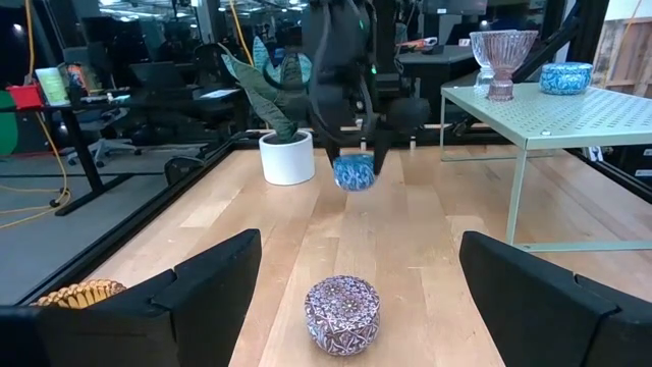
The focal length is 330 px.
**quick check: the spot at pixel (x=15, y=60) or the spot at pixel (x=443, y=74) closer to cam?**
the spot at pixel (x=443, y=74)

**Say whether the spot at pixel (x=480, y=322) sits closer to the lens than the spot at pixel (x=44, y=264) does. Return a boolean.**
true

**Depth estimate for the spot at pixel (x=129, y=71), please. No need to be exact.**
7 ft

